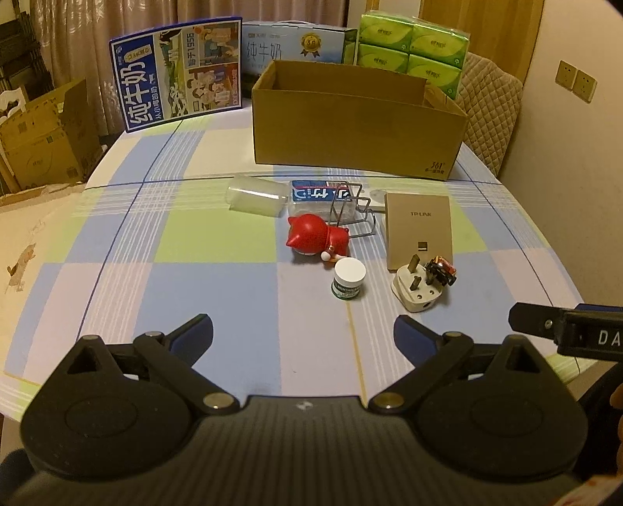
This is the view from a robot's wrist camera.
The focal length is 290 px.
Q: With the cardboard box located at (x=321, y=115) in the right hand and the red cat figurine in the left, each pinched across its width, which hand has the smaller gap between its fingers, left arm or right arm?
A: Left arm.
Q: A tally swapped the sizes of the two items. Which item, the red cat figurine or the cardboard box located at (x=321, y=115), did it record as the large one?
A: The red cat figurine.
